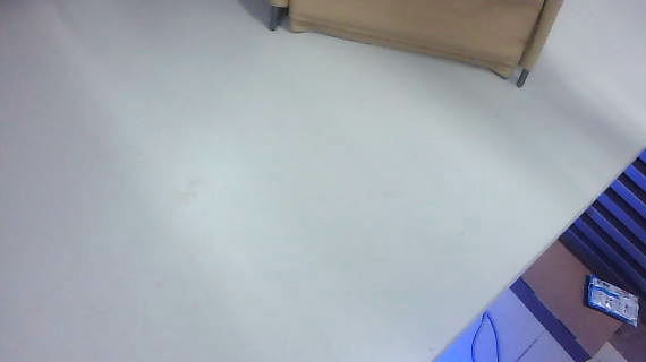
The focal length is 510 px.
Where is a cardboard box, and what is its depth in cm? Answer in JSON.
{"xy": [580, 301], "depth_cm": 125.2}
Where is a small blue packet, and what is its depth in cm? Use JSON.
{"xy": [612, 301], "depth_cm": 124.5}
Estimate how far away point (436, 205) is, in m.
0.310
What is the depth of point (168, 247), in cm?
25.6
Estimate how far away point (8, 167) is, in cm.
25.7
